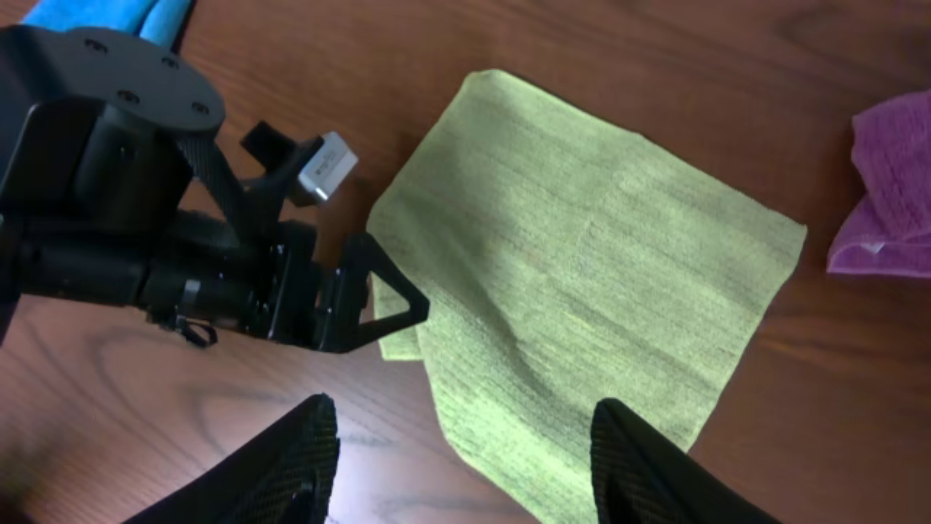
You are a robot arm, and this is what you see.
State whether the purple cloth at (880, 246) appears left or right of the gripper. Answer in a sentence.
Relative to my fingers, the purple cloth is on my right.

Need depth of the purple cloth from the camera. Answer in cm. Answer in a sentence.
The purple cloth appears at a camera distance of 33.5 centimeters.

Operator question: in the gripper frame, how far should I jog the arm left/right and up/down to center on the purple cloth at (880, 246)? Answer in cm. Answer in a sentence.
To center the purple cloth at (880, 246) on the tool axis, the gripper moves 30.0 centimeters right and 5.9 centimeters down.

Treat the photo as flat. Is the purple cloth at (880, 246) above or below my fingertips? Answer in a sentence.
In the photo, the purple cloth at (880, 246) is above the fingertips.

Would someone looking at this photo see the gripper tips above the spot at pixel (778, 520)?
Yes.

